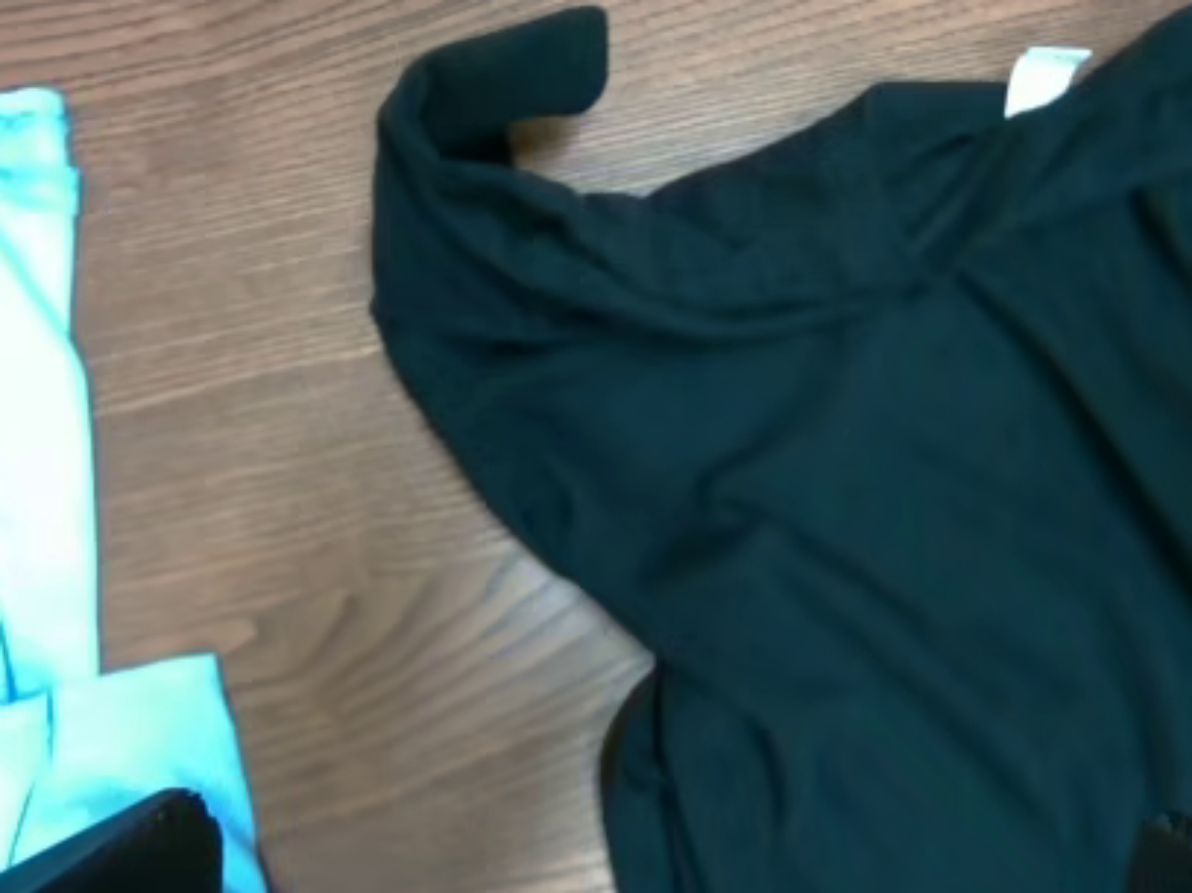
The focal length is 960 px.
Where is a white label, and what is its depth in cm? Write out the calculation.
Position in the image: (1047, 65)
Edge pixels: (1011, 116), (1061, 47)
Apparent size = sqrt((1061 - 1011)^2 + (116 - 47)^2) = 85 px
True size ≈ 3.7 cm
Distance from the camera = focal length * true size / apparent size = 960 * 3.7 / 85 = 41.8 cm
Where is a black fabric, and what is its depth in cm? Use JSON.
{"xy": [982, 417], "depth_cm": 39.4}
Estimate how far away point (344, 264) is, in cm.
37.2
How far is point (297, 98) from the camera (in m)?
0.373
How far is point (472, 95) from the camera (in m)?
0.337
